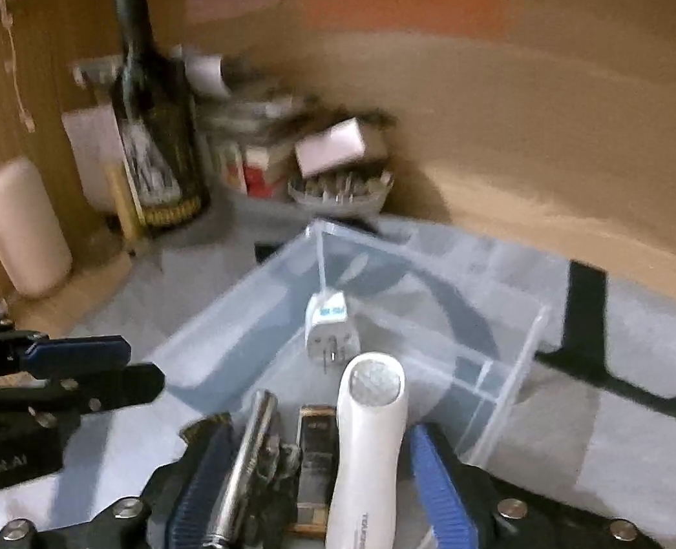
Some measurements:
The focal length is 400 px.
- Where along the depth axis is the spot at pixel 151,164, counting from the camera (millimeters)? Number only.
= 332
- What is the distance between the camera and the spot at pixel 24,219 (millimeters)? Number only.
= 323
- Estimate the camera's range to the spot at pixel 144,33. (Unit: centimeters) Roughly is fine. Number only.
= 28
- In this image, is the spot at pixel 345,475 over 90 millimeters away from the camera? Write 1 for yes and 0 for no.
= 1
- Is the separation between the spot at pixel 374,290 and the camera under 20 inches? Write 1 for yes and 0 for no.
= 1
